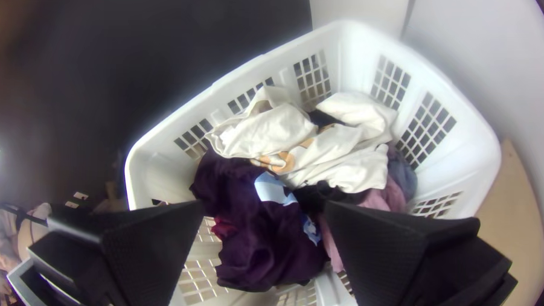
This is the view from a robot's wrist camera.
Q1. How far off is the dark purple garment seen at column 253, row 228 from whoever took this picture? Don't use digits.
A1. thirty centimetres

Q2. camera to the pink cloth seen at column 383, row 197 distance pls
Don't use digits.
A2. thirty-three centimetres

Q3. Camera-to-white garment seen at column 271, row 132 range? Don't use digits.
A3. thirty-eight centimetres

